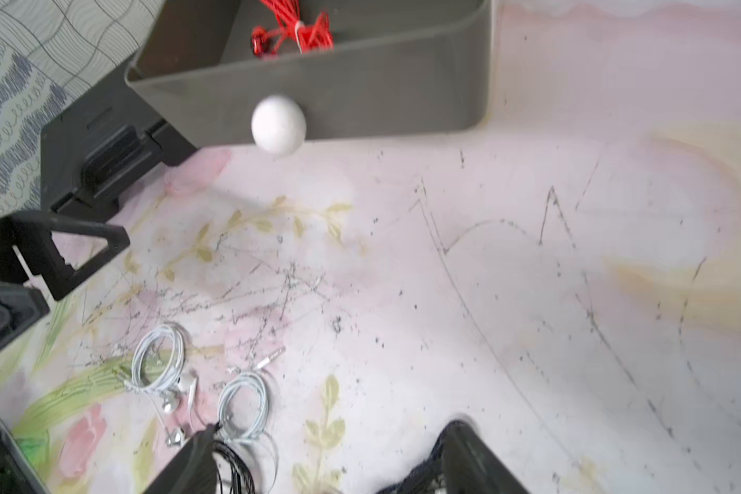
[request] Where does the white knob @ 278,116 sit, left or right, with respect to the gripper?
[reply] left
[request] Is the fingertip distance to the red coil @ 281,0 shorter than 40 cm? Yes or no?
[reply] yes
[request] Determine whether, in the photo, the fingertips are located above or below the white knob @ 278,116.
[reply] below
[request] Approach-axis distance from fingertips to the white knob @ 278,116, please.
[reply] about 12.4 cm
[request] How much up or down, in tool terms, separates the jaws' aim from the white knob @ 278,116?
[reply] up 6.2 cm
